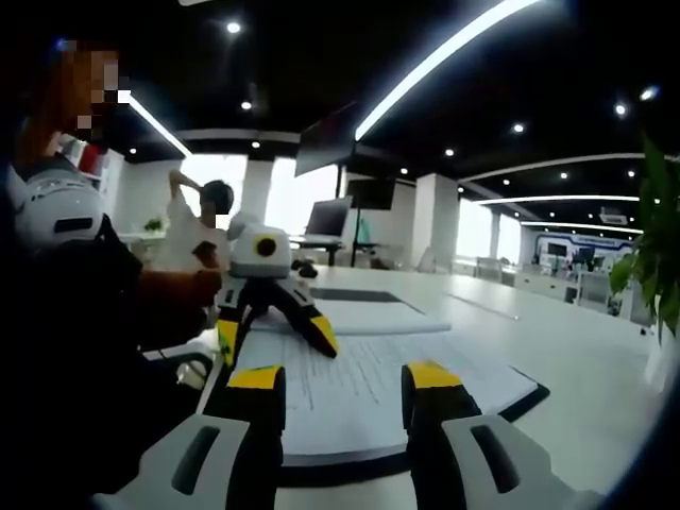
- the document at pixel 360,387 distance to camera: 0.18 m
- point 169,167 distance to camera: 3.76 m
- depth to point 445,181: 4.50 m
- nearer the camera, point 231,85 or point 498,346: point 498,346
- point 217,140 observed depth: 3.83 m
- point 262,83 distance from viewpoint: 2.25 m
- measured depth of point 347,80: 2.21 m
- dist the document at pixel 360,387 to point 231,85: 3.69 m
